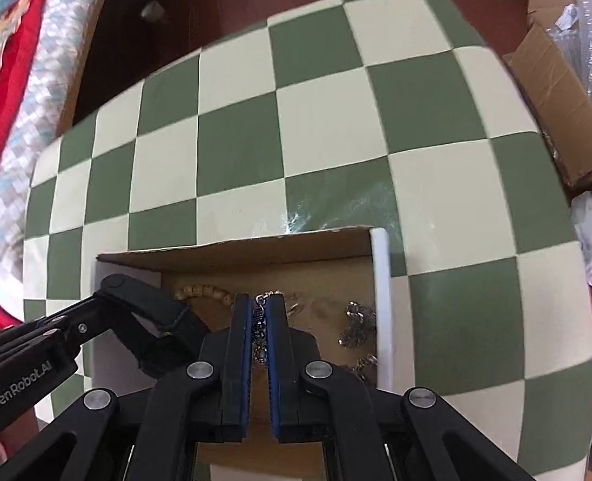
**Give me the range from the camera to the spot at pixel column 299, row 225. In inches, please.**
Estimated at 9 in.

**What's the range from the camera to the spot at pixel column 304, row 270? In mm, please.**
About 215 mm from the camera.

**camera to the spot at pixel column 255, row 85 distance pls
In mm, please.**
Close to 256 mm.

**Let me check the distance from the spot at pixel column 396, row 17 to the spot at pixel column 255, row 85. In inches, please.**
Straight line: 5 in.

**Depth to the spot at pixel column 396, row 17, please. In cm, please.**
The camera is 23 cm from the spot at pixel column 396, row 17.

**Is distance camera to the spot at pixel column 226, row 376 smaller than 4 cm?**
No.

